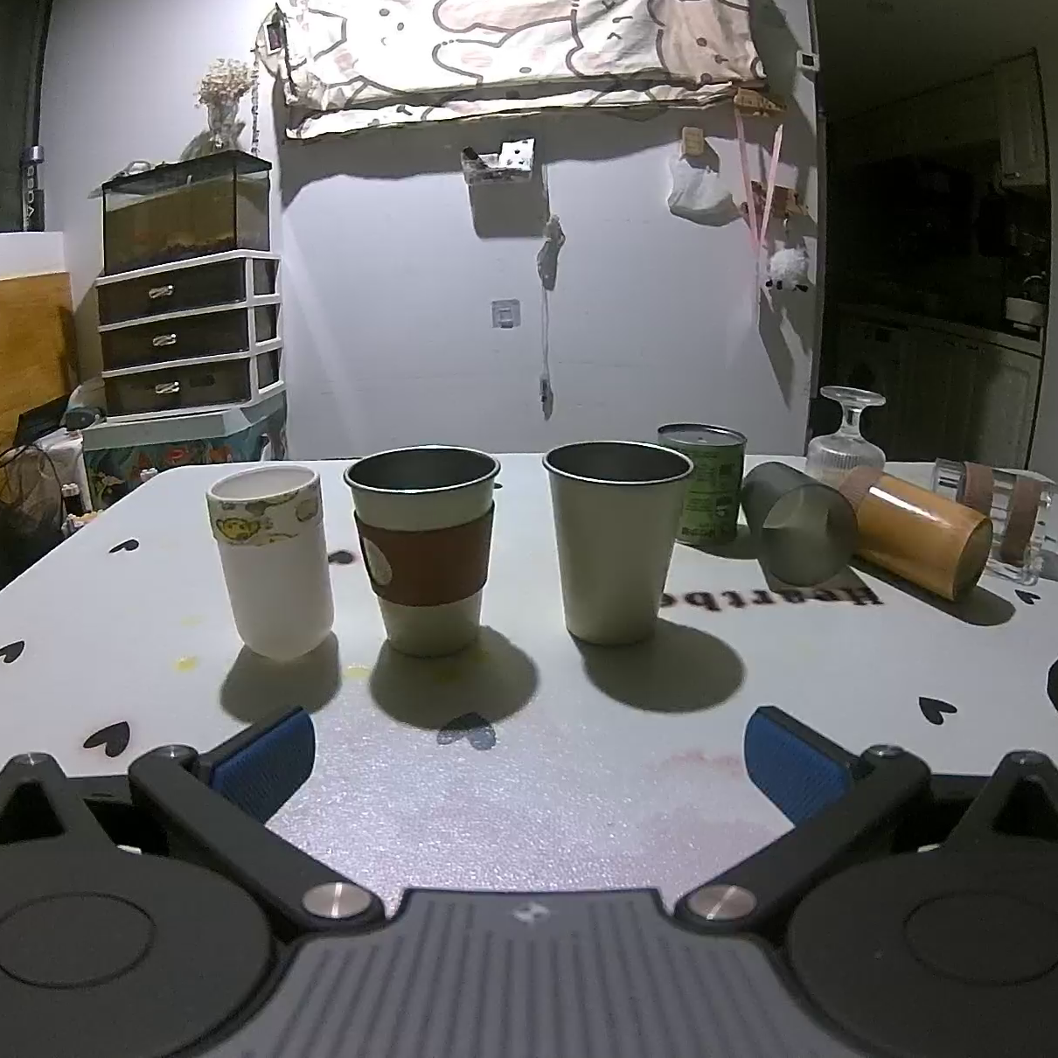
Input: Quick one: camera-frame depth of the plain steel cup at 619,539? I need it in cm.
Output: Roughly 33.1 cm
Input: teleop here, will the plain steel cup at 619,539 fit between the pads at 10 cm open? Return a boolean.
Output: True
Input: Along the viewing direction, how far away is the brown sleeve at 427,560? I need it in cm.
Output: Roughly 32.3 cm
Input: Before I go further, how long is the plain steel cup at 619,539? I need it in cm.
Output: Roughly 11.7 cm
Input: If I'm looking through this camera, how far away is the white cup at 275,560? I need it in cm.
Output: Roughly 31.5 cm
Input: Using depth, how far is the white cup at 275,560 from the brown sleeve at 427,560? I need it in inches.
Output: Roughly 3.1 in
